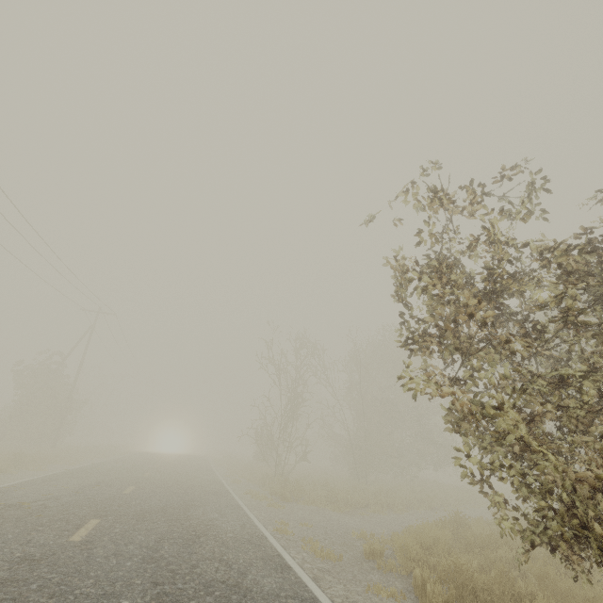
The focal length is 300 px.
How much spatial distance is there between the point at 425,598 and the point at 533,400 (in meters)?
3.99

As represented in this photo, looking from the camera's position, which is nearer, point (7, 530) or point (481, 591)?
point (481, 591)

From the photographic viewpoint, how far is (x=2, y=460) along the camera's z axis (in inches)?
547

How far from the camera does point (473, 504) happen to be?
19.1 m

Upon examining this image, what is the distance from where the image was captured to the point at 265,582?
14.3 ft

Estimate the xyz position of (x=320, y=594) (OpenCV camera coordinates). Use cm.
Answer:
(27, 415, 426)

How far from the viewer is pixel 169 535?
5.79m

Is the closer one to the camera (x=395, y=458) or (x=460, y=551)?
(x=460, y=551)

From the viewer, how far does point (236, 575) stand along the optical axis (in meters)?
4.46

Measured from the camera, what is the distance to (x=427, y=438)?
24500mm

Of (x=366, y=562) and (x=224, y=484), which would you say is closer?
(x=366, y=562)

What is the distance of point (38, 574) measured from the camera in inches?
148

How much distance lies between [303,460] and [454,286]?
53.9ft

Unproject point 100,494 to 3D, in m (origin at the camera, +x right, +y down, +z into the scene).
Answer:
(-5.89, 5.64, 8.83)

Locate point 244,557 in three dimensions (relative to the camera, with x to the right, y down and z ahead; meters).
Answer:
(-0.99, 4.43, 5.23)

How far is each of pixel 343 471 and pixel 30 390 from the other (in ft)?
93.0

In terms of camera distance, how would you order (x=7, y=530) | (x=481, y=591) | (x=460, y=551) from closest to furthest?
(x=481, y=591), (x=7, y=530), (x=460, y=551)

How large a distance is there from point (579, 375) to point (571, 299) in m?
0.88

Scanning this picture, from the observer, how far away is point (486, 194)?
4074 millimetres

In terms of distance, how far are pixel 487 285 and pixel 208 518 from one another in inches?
322

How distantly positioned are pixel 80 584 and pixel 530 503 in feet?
93.6

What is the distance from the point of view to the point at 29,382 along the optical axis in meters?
23.5

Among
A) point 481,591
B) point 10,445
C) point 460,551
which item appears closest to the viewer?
point 481,591
